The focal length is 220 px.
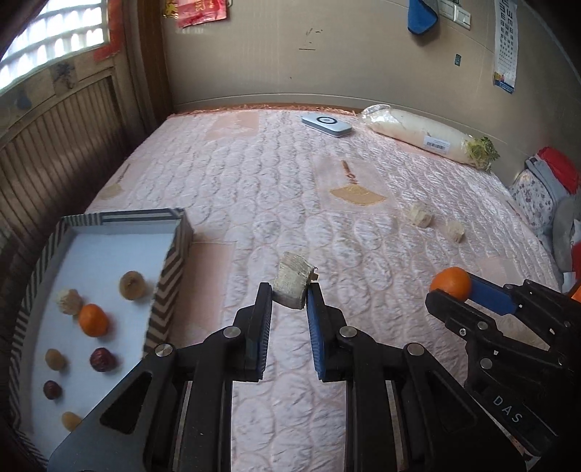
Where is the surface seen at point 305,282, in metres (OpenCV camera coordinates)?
(0.009, 0.023, 0.110)

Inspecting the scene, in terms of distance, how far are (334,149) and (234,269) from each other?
0.873 ft

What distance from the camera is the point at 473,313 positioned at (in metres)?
0.09

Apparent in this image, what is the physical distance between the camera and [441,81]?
0.51m

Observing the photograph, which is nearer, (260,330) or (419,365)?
(419,365)

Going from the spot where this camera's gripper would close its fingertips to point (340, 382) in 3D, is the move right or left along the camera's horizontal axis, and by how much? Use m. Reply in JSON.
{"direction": "right", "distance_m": 0.040}

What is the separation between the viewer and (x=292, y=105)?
50.8cm

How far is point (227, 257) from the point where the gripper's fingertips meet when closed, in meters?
0.10

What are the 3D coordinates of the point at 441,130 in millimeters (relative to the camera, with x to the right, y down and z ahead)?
(307, -212, 330)

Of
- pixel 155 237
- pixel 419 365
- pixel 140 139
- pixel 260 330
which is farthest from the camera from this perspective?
pixel 140 139

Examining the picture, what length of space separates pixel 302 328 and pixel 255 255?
83 millimetres

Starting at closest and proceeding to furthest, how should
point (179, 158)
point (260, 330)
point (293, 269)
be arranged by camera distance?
point (260, 330) → point (293, 269) → point (179, 158)

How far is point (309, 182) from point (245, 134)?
0.601 feet

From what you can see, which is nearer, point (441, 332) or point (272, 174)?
point (441, 332)

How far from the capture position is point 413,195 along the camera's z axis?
0.28 metres

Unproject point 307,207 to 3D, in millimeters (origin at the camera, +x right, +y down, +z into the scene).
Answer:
(23, -34, 255)

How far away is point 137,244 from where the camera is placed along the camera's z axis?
212 millimetres

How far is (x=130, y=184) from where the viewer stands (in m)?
0.29

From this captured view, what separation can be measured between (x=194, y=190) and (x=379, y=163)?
284mm

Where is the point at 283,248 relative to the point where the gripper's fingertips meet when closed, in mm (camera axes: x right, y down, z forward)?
(-3, -24, 87)

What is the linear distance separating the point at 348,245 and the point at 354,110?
45.4 cm

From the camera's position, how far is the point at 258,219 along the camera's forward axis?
0.24m

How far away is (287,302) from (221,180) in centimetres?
22.6

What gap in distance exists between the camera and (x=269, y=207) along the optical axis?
0.25m

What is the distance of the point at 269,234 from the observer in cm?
22.8

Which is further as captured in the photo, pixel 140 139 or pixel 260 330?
pixel 140 139

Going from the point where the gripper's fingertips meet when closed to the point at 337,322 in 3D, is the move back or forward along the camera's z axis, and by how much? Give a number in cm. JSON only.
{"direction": "back", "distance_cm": 4.3}
